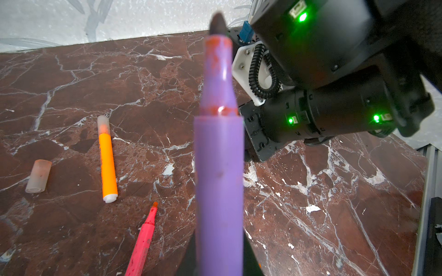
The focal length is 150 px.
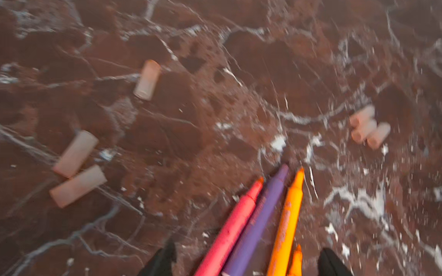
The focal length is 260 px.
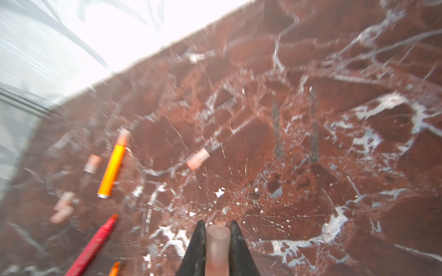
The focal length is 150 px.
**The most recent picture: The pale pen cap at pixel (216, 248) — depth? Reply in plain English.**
Somewhere near 71 mm.

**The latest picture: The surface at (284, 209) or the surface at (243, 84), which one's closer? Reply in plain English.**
Going with the surface at (284, 209).

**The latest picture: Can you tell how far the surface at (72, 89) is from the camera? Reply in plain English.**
571 mm or so.

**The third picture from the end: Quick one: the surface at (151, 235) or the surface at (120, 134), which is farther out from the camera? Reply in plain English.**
Looks like the surface at (120, 134).

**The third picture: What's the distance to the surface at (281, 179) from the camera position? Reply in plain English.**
About 199 mm.

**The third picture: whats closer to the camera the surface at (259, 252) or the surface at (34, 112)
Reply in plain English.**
Pretty sure it's the surface at (259, 252).

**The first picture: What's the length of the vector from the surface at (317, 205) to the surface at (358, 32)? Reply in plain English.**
About 259 mm.

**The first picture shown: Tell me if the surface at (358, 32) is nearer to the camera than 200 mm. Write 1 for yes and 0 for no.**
1

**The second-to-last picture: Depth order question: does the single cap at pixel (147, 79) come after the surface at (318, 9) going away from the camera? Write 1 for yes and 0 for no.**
0

